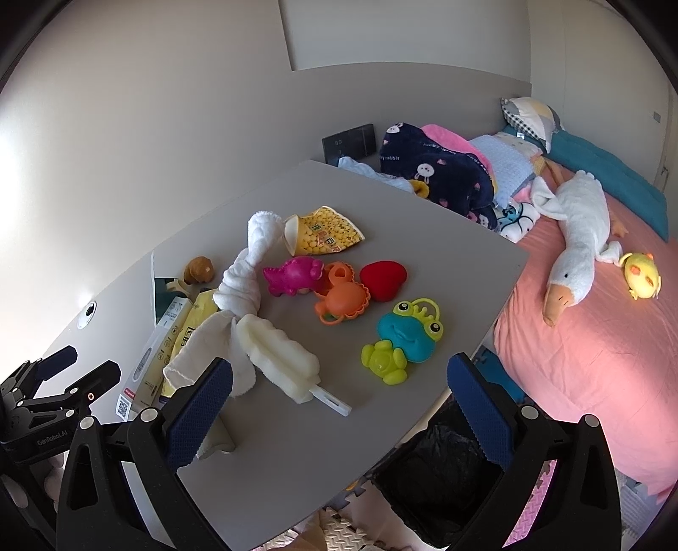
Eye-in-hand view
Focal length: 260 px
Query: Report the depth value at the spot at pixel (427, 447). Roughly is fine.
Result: From the viewpoint of this photo, the spot at pixel (427, 447) is 71 cm away.
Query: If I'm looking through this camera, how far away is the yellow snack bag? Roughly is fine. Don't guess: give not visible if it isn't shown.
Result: The scene depth at the yellow snack bag is 33 cm.
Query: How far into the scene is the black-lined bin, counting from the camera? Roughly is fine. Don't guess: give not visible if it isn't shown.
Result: From where the picture was taken, the black-lined bin is about 63 cm away.
